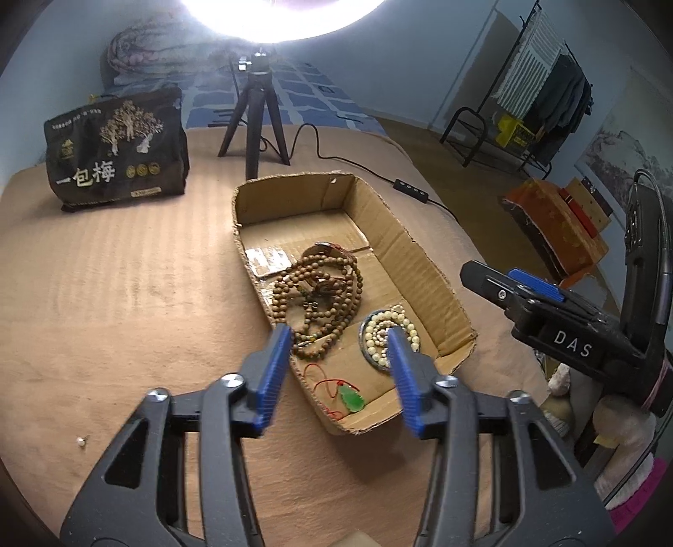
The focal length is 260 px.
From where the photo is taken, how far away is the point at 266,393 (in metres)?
0.076

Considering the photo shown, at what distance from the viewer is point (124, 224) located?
0.251 m

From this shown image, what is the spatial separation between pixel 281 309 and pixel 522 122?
244.0 cm

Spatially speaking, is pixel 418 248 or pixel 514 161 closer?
pixel 418 248

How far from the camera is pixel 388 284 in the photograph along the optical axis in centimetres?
31.1

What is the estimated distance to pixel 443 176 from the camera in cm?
136.3

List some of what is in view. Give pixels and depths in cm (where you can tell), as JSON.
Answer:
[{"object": "black tripod", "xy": [255, 110], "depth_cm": 28.0}, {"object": "shallow cardboard box", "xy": [421, 253], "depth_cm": 27.9}, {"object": "dark round disc", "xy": [385, 337]}, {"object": "black printed bag", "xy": [118, 152]}, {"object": "small pale bead", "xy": [81, 441]}]

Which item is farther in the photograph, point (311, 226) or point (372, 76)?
point (372, 76)

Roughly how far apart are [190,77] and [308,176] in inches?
33.12

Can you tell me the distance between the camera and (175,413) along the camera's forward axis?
6.3 centimetres

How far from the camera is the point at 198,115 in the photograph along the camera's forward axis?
18.98 inches

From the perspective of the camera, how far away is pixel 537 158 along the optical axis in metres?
1.760

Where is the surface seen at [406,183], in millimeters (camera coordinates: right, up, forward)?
(130, 155, 462)

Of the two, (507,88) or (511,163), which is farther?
(511,163)

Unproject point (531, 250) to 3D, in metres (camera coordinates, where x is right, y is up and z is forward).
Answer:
(1.148, 0.085, 1.221)

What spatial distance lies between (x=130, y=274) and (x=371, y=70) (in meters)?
1.791

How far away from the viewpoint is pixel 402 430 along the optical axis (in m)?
0.212

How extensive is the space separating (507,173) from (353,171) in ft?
7.707
